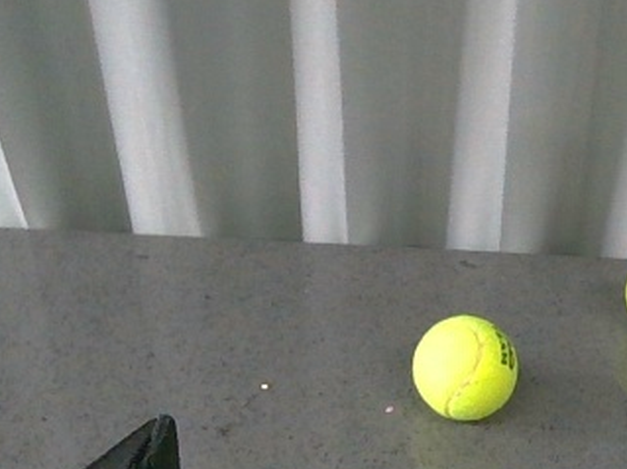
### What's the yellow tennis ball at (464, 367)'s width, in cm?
6.6 cm

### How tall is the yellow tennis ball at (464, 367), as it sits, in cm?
6.4 cm

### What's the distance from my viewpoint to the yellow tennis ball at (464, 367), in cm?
48.5 cm

